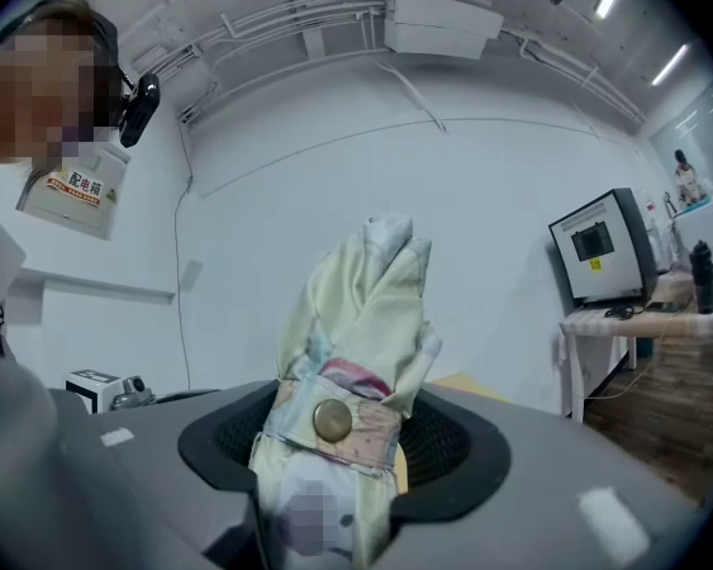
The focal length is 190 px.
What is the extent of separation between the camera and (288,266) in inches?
35.75

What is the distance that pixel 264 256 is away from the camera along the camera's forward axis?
92.1 cm

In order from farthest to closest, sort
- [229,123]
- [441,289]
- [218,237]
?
[229,123], [218,237], [441,289]

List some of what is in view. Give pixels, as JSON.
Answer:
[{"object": "umbrella", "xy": [361, 324]}]

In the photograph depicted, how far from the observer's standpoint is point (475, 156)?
984mm

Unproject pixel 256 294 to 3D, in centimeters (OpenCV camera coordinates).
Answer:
(-50.4, 4.7, 88.9)

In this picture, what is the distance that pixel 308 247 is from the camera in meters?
0.919

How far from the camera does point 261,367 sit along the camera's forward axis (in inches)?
32.61

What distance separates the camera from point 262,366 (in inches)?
32.65

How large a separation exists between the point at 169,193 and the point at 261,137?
727 mm

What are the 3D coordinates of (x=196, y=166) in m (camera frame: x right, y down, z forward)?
(-1.190, -0.921, 1.039)

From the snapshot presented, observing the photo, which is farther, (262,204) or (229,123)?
(229,123)

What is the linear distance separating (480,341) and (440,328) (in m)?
0.219

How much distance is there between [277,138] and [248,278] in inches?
37.70

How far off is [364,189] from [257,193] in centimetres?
62.1

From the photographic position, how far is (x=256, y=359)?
0.836 m

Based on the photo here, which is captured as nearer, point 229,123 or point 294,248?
point 294,248

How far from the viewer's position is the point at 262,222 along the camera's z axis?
95.1cm
